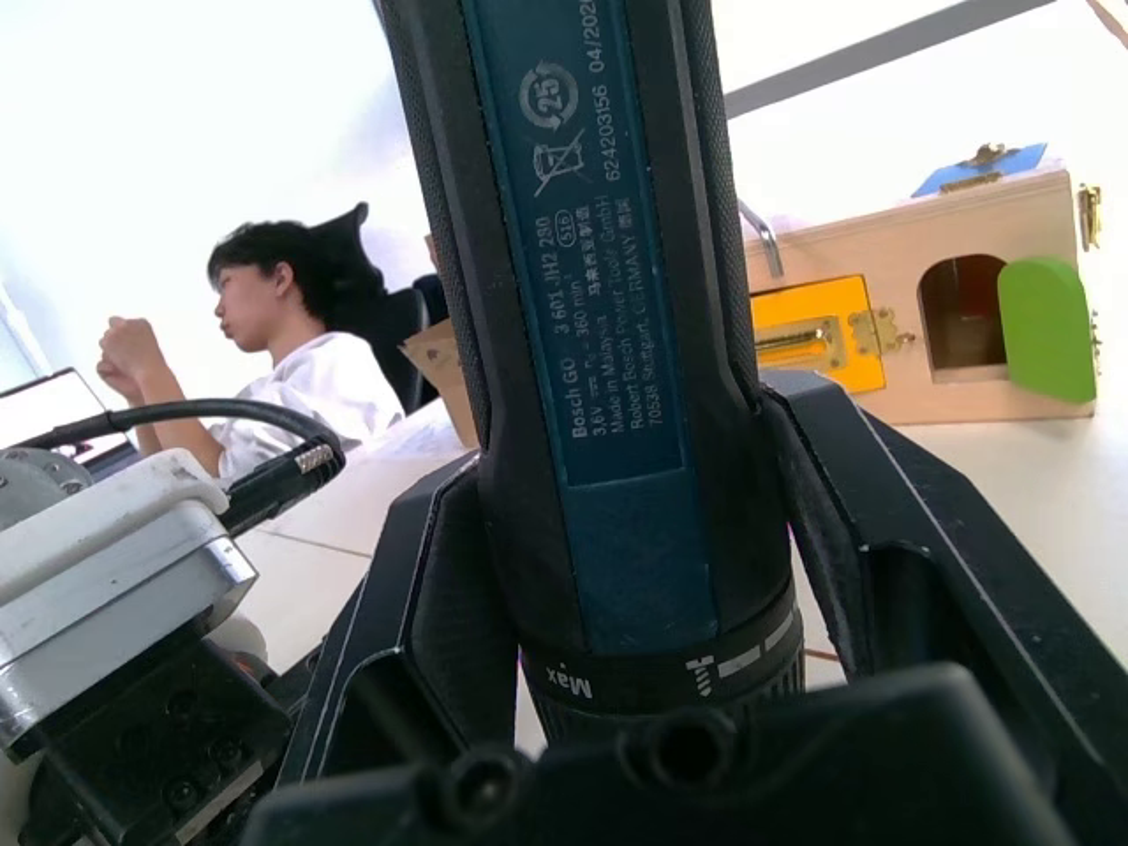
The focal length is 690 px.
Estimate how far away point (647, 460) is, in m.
0.074
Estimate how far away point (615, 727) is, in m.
0.082
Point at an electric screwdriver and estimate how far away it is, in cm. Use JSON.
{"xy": [577, 171], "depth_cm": 6.7}
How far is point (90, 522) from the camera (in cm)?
10.3
